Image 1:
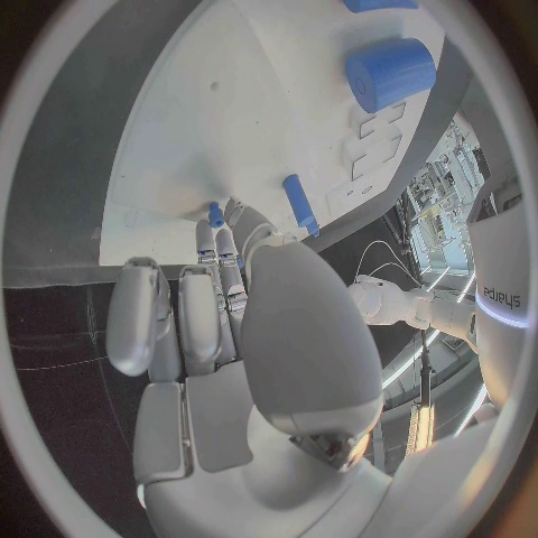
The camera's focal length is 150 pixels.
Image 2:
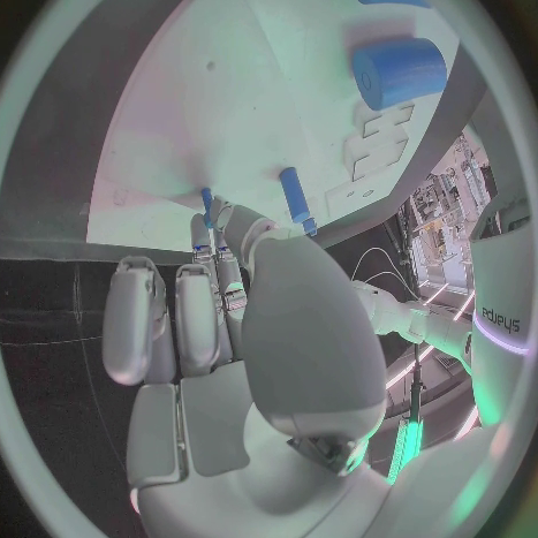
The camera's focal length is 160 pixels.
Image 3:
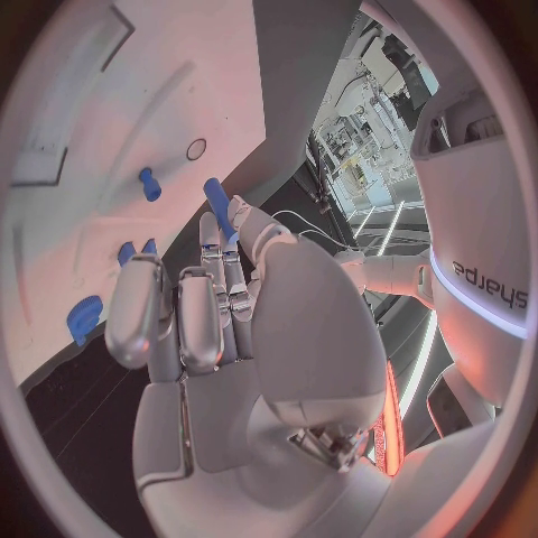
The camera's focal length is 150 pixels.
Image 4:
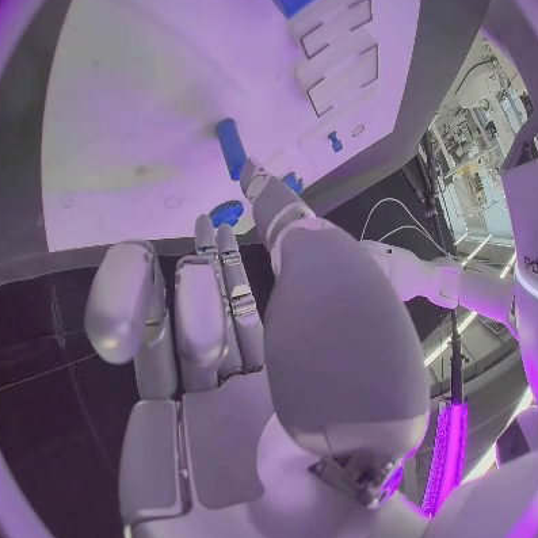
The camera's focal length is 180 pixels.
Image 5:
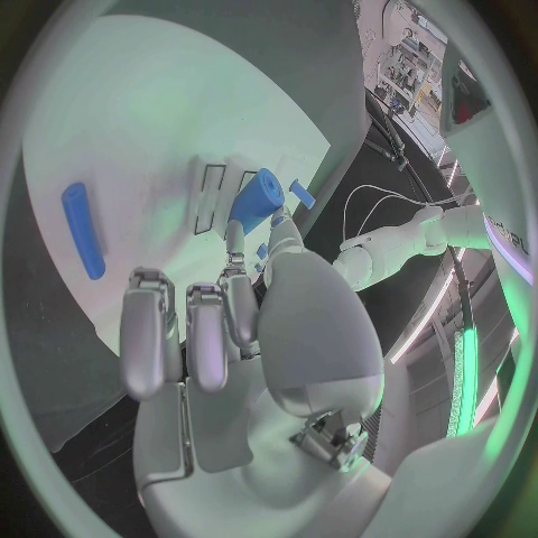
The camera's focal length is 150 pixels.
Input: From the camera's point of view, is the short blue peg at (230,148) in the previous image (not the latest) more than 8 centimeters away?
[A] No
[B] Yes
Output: B
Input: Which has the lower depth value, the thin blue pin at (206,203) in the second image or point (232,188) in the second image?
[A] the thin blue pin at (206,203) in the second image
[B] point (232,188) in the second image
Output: A
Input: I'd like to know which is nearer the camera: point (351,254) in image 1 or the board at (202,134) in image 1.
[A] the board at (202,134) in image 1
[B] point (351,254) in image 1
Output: A
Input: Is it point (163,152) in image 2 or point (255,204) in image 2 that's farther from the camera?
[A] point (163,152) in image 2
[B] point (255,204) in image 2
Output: B
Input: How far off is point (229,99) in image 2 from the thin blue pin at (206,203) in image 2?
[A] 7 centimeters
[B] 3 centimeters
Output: A
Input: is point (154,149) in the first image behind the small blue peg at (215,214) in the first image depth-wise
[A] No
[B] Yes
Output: A
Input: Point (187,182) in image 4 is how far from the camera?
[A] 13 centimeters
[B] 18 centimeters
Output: B
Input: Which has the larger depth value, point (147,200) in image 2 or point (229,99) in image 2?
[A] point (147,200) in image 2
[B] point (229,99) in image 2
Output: A
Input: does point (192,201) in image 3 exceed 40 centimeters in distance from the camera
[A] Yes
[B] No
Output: B
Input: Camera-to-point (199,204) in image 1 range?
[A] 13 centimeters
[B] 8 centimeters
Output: A
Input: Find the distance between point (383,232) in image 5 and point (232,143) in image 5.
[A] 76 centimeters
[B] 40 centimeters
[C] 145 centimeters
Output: B
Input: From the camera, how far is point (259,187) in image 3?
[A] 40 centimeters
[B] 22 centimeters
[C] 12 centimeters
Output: A
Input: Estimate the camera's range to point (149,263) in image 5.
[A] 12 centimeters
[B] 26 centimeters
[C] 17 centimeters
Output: A
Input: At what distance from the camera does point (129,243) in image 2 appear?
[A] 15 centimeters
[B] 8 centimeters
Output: A
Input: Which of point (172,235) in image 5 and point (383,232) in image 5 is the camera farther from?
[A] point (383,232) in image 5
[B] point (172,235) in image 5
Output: A
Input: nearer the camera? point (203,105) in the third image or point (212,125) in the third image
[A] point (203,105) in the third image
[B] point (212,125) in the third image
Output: A
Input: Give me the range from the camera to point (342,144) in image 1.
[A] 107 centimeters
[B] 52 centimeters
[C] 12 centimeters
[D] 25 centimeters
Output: C
